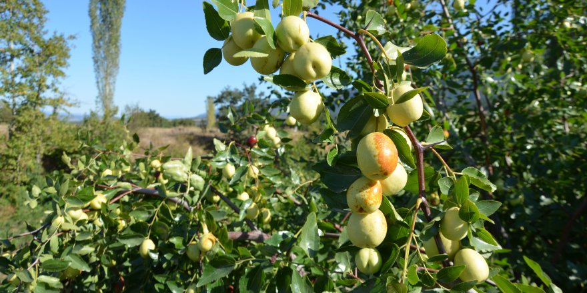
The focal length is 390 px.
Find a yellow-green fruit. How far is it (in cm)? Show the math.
Pixel: (377, 156)
Opposite edges: (374, 132), (379, 179)
Span in the image = sqrt((379 - 374)**2 + (179 - 132)**2) = 47 px
Real span ~ 3.4 cm
Depth = focal length * real span / span in the image = 390 * 3.4 / 47 = 28.2 cm
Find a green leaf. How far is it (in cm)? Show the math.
Pixel: (426, 51)
Opposite edges: (405, 62), (445, 42)
Span in the image = sqrt((445 - 405)**2 + (62 - 42)**2) = 45 px
Real span ~ 3.6 cm
Depth = focal length * real span / span in the image = 390 * 3.6 / 45 = 31.2 cm
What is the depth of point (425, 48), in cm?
31.6
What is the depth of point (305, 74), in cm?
30.6
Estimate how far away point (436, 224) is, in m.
0.330
